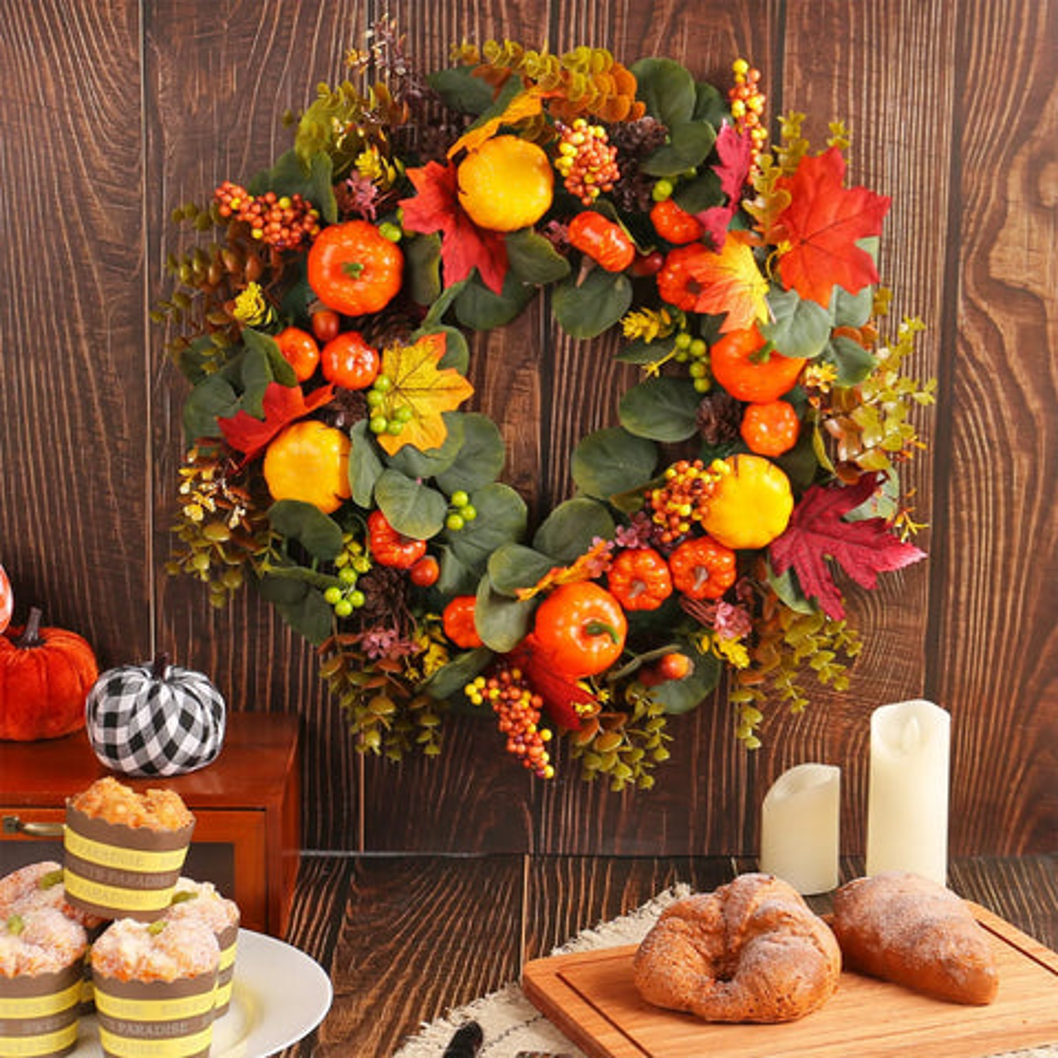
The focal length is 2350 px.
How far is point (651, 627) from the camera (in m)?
1.648
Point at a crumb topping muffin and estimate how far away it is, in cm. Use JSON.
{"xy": [155, 951], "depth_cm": 131.8}
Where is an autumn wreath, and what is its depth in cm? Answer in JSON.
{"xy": [424, 468], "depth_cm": 159.7}
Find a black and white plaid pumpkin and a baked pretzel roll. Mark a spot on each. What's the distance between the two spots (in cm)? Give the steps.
Black and white plaid pumpkin: at (155, 719), depth ≈ 153.2 cm
Baked pretzel roll: at (739, 955), depth ≈ 142.9 cm
Gap in the image plane ≈ 39.6 cm
Depth gap = 153.2 − 142.9 = 10.3 cm
Total distance = √(gap in the image plane² + depth gap²) = √(39.6² + 10.3²) = 40.9 cm
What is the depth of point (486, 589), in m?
1.599
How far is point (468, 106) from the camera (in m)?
1.590
